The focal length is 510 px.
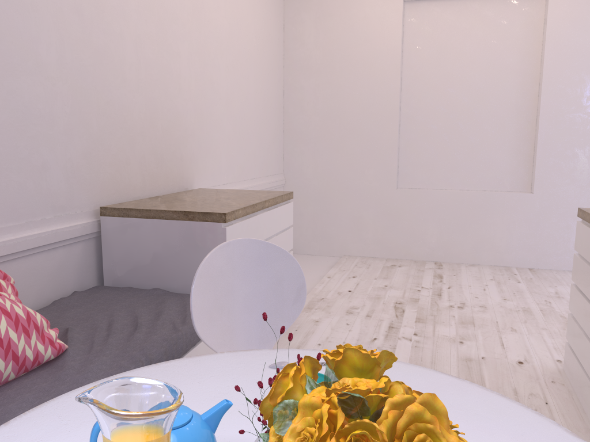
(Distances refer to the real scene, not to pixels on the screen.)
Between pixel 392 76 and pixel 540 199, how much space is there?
1770 mm

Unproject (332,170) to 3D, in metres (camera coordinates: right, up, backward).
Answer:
(0.37, 0.51, -5.14)

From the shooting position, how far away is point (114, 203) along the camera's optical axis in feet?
8.57

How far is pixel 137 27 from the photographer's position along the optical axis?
107 inches

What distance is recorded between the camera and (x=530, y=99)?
466 centimetres

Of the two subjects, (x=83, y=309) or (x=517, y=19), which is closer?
(x=83, y=309)

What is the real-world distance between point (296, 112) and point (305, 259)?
149 cm

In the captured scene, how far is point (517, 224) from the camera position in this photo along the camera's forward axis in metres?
4.72

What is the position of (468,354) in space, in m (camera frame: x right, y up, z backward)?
(0.96, -0.74, -2.82)

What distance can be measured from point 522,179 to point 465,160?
1.79 ft

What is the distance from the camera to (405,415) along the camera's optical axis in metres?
0.37

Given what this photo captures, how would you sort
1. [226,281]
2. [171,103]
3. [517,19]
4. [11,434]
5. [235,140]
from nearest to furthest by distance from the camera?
[11,434], [226,281], [171,103], [235,140], [517,19]

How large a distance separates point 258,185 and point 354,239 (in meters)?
1.24

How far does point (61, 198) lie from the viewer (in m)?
2.25

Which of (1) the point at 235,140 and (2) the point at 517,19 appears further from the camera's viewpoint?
(2) the point at 517,19

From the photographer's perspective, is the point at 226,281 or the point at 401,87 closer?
the point at 226,281

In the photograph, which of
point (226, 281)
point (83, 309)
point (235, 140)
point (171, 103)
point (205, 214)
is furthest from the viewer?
point (235, 140)

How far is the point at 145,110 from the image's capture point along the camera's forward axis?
284 centimetres

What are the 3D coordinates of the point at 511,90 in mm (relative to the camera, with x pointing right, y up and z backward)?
(1994, 1205, -4696)

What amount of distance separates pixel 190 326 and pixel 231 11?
280 centimetres

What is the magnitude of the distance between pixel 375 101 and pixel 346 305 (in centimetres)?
221

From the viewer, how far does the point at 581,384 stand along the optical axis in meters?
2.31

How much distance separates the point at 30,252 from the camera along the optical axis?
6.82ft
